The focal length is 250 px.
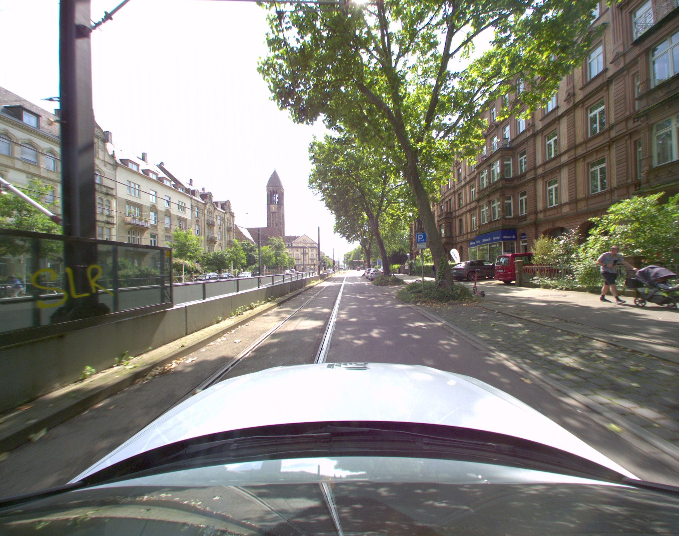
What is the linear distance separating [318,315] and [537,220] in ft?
73.1

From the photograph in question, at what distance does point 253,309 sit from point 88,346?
5.72 metres

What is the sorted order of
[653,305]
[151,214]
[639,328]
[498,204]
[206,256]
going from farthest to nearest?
[206,256]
[151,214]
[498,204]
[653,305]
[639,328]

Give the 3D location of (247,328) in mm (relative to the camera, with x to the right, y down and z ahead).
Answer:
(-2522, 1597, 6618)

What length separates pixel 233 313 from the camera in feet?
25.2

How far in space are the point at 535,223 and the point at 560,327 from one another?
2024 cm

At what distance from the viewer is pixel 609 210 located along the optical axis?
9.85m

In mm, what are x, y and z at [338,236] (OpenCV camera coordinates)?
(-1228, -6081, 52742)

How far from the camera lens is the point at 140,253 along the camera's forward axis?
3697 centimetres

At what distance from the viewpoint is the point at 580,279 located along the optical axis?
36.1 ft

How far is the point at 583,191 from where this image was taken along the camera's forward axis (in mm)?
17256

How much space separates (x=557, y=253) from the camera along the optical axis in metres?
13.8

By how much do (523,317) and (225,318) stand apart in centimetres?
815

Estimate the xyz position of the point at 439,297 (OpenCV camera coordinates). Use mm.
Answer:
(3851, 1237, 10279)

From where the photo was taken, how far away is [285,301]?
11.9 metres

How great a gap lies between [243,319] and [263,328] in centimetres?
94

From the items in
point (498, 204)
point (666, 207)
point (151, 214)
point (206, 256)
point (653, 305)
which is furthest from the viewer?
point (206, 256)

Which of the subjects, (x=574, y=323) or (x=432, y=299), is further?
(x=432, y=299)

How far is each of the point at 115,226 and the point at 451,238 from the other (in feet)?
152

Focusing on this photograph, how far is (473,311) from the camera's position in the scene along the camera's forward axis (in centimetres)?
812

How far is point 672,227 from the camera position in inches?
345

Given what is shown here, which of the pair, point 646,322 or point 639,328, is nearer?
point 639,328

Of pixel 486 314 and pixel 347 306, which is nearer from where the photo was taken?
pixel 486 314
